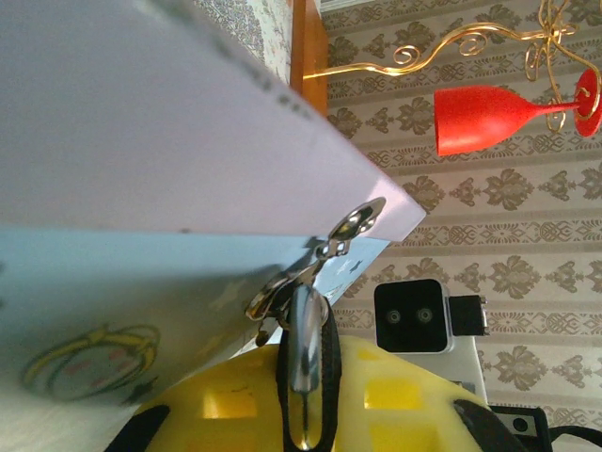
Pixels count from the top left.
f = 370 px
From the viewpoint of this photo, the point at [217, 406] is 6.7 cm away.
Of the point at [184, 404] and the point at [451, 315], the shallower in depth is the point at [184, 404].
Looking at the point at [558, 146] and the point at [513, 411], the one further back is the point at [558, 146].
